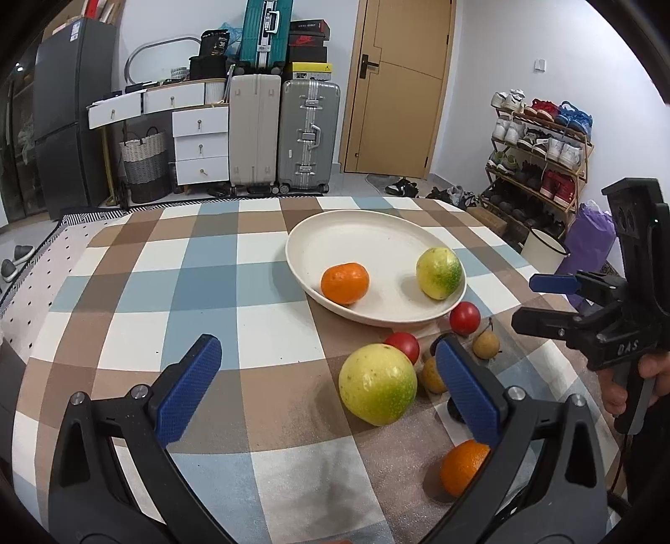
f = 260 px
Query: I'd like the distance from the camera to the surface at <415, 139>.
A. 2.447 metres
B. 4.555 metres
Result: A.
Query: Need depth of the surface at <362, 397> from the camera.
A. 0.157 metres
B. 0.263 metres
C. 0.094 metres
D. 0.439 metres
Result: A.
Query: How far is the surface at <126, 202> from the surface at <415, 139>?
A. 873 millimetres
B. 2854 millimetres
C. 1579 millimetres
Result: B.
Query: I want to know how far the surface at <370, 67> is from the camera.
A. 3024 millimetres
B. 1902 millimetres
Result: B.
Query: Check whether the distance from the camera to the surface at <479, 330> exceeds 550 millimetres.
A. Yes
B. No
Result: B.
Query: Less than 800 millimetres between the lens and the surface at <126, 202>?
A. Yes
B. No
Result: B.
